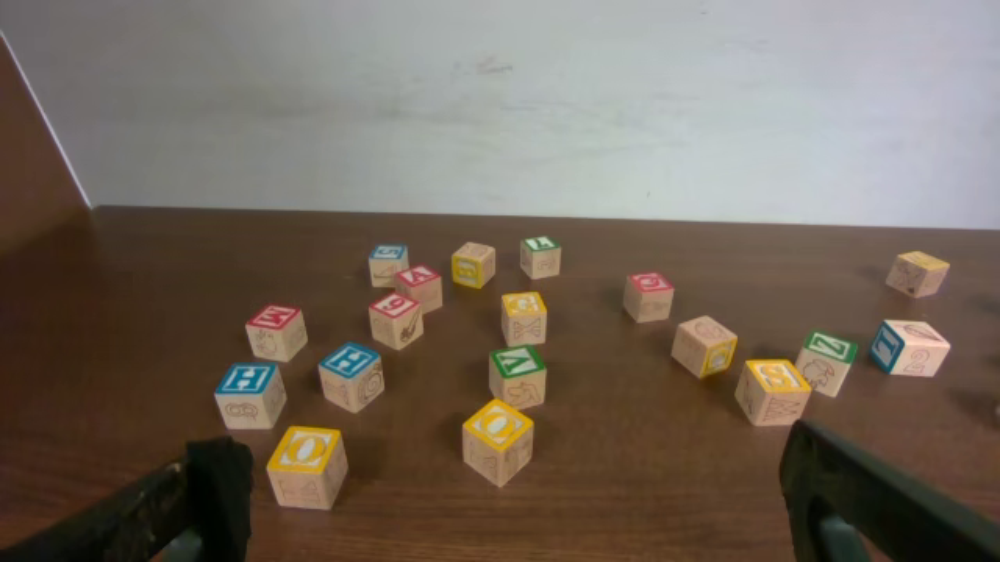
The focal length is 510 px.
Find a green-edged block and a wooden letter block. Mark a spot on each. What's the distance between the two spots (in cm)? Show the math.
Green-edged block: pixel (519, 361), depth ≈ 34.2 cm
Wooden letter block: pixel (252, 398), depth ≈ 31.2 cm
Offset across the image ≈ 16.7 cm
Depth offset = 34.2 - 31.2 = 3.0 cm
Total distance = √(offset across the image² + depth offset²) = √(16.7² + 3.0²) = 17.0 cm
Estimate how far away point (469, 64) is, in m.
0.557
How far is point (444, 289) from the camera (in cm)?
48.5
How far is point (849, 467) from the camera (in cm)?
7.5
